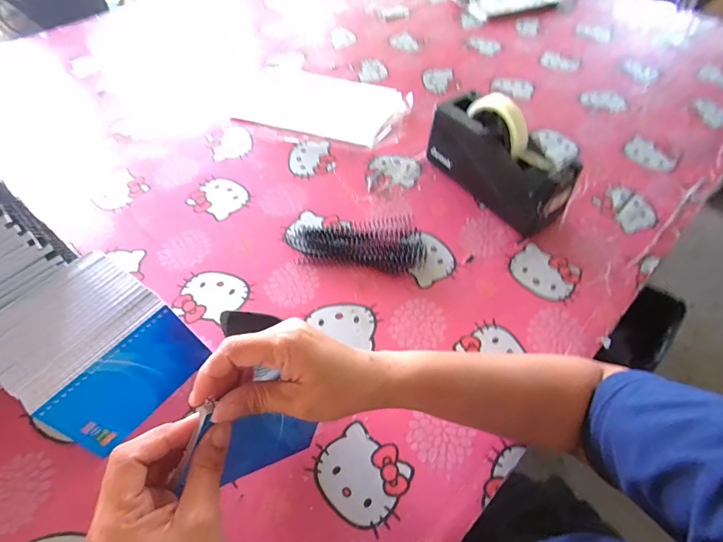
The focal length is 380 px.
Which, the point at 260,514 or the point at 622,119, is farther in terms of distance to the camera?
the point at 622,119

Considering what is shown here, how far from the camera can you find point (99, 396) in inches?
13.48

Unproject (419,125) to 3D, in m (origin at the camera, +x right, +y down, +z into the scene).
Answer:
(0.098, -0.246, 0.636)

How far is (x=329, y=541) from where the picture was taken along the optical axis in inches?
12.60

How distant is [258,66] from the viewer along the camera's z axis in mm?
766

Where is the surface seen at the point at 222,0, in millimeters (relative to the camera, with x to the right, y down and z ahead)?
(-350, -683, 951)

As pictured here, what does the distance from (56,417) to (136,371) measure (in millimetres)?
66

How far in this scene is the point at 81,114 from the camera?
2.120 feet

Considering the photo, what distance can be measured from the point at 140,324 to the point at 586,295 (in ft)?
1.611

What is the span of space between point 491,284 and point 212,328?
335mm

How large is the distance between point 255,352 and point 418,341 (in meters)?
0.230

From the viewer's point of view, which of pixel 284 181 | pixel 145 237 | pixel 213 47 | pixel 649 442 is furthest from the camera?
pixel 213 47

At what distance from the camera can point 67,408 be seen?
0.324 m

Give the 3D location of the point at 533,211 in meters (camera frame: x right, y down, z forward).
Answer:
(0.214, -0.074, 0.469)

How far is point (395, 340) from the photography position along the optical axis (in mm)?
421

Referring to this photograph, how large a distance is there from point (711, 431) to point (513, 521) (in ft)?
0.769

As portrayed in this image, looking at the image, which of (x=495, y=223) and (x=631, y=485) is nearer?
(x=631, y=485)

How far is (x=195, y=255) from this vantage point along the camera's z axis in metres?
0.487

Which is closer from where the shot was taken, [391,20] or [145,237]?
[145,237]

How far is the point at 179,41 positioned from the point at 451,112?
0.686 meters

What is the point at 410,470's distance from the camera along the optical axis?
34.9 centimetres

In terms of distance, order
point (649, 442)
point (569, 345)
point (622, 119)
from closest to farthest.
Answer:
point (649, 442), point (569, 345), point (622, 119)

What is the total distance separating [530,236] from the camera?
1.620 ft
